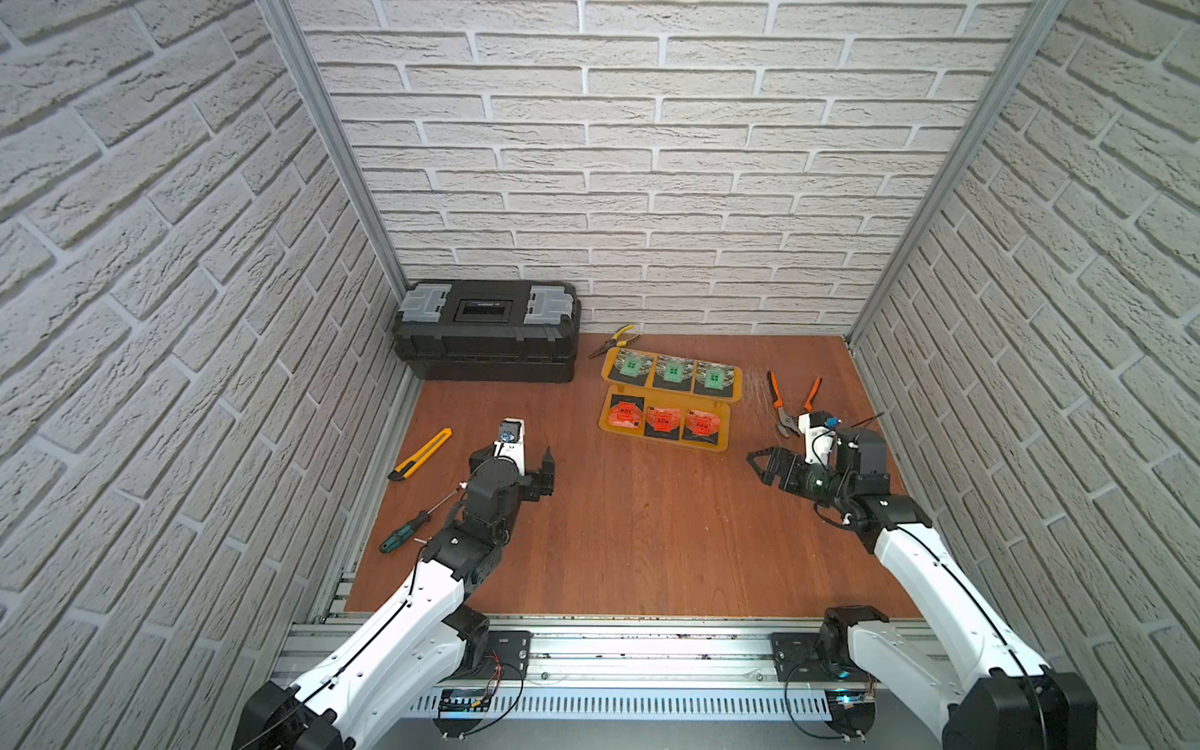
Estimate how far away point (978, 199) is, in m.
0.85
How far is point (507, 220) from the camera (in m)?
1.01
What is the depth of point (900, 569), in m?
0.54
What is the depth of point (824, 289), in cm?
115.2
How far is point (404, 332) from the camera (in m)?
1.00
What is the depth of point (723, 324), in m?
1.25
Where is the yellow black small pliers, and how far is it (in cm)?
(619, 339), 121.9 cm
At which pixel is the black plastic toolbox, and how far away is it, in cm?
(501, 330), 100.9 cm
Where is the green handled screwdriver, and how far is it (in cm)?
(408, 529), 86.9 cm
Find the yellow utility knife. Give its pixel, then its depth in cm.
(432, 447), 99.7 cm
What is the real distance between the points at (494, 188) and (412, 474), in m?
0.63
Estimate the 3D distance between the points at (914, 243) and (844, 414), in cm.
41.0
